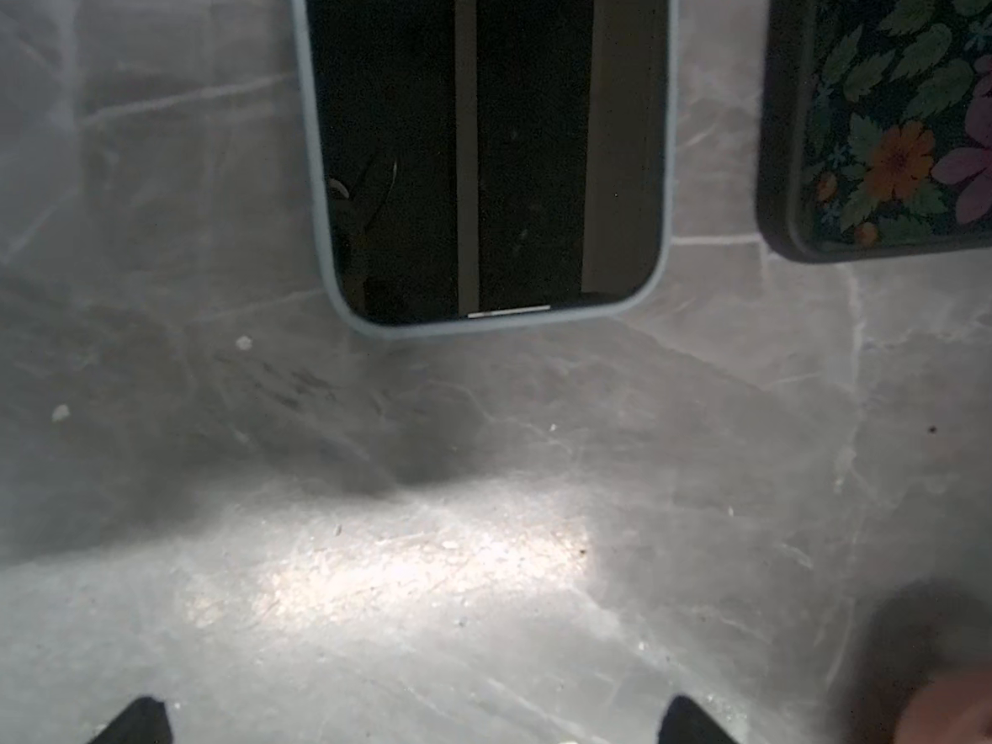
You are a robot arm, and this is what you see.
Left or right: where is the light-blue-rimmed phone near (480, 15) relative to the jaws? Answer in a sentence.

To bring the tool in line with the light-blue-rimmed phone, nudge it right.

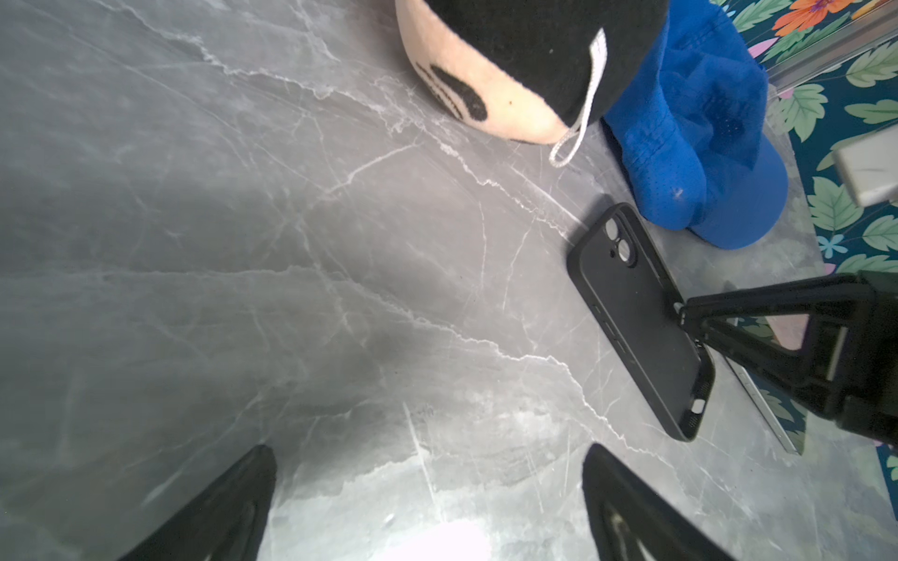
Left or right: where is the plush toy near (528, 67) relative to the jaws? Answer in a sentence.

To bring the tool in line with the plush toy near (528, 67), nudge it right.

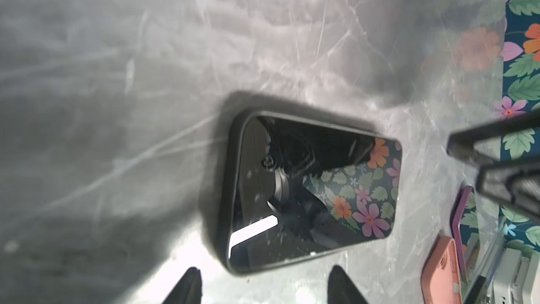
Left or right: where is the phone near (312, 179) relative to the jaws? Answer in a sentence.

To bring the tool in line with the phone near (312, 179), nudge it right.

